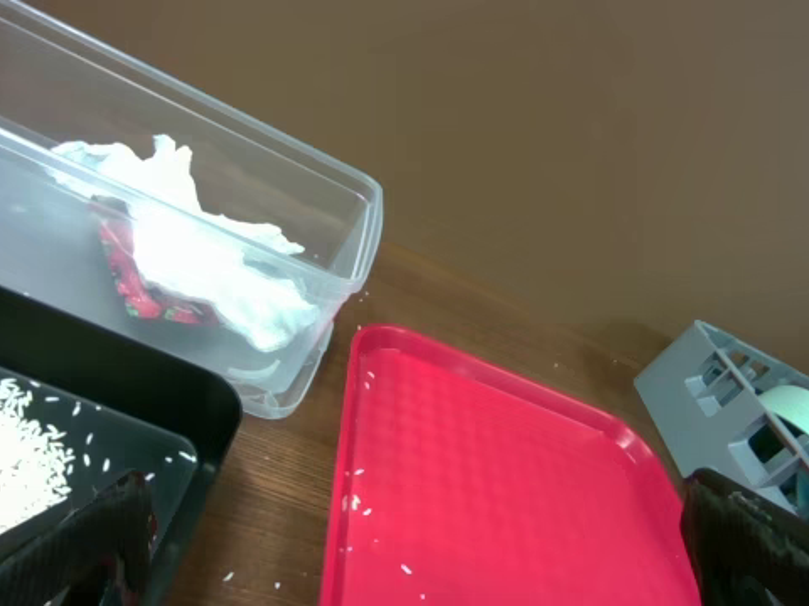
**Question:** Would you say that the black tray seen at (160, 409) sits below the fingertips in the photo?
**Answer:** No.

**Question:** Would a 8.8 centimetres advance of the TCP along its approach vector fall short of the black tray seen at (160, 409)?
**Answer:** Yes.

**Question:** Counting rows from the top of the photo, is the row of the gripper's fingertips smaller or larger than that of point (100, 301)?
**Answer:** Larger.

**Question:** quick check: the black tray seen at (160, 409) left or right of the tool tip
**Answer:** left

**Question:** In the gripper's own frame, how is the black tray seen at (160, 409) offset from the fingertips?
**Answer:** Left by 13.4 centimetres, down by 10.0 centimetres, forward by 15.7 centimetres.

